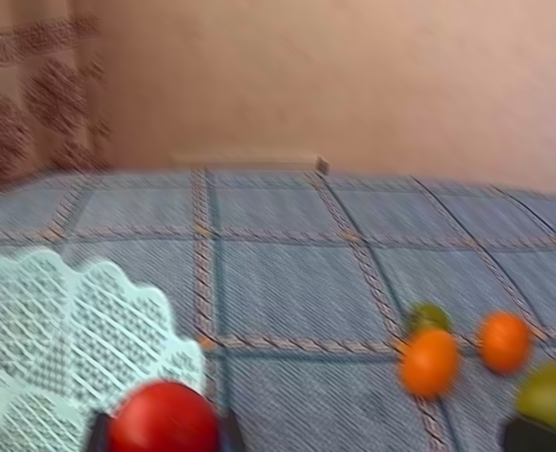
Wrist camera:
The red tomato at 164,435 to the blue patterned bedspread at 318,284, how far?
Roughly 0.243m in a straight line.
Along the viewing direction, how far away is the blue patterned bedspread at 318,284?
0.334m.
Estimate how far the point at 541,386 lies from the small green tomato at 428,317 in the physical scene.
About 0.150m, straight-line.
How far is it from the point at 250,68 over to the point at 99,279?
Roughly 1.031m.
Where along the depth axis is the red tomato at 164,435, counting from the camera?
About 0.097m.
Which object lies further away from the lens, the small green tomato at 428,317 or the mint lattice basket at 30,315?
The small green tomato is further away.
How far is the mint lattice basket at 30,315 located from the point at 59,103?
Looks like 0.635m.
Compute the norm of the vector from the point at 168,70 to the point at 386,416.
approx 1.077m
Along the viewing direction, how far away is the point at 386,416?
Maybe 0.237m.
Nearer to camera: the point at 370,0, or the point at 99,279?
The point at 99,279 is the nearer one.
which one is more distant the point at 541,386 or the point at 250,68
That's the point at 250,68.
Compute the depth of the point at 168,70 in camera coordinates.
Roughly 1.131m from the viewpoint.
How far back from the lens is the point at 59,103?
Its depth is about 0.750m.
